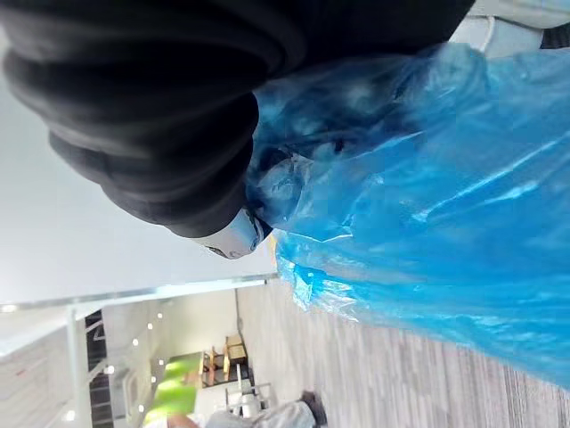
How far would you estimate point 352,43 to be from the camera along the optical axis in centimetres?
11.4

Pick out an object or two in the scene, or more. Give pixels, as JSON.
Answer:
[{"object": "blue bag", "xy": [427, 222]}]

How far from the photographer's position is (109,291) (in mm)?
1435

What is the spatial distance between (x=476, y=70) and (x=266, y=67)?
80 mm

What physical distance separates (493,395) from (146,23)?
3.374 feet

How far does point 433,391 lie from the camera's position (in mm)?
907

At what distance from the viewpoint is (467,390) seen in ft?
2.588

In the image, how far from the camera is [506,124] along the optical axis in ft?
0.390

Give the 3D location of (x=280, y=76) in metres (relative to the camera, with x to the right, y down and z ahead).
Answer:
(0.001, -0.052, 0.095)

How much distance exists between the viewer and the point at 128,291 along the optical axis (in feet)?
4.712

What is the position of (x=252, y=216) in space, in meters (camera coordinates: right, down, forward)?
(-0.013, -0.004, 0.132)

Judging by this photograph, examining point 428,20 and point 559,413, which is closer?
point 428,20

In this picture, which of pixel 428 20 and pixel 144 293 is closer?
pixel 428 20

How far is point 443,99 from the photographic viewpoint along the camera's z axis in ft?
0.341

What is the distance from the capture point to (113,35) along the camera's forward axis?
0.087 meters

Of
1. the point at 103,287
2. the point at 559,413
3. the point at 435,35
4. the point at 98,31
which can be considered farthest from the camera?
the point at 103,287

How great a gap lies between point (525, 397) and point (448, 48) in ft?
2.917

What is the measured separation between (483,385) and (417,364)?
0.771ft
